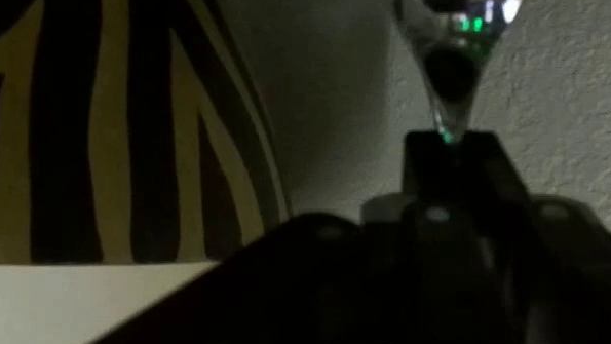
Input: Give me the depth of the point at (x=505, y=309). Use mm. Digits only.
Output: 98
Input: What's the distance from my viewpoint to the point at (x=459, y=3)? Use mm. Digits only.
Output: 138
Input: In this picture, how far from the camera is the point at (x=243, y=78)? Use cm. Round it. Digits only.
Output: 29
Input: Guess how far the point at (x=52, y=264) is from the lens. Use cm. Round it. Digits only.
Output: 20
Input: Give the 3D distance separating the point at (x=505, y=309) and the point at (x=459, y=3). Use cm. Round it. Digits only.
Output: 6
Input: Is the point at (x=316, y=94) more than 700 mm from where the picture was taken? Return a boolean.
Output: False
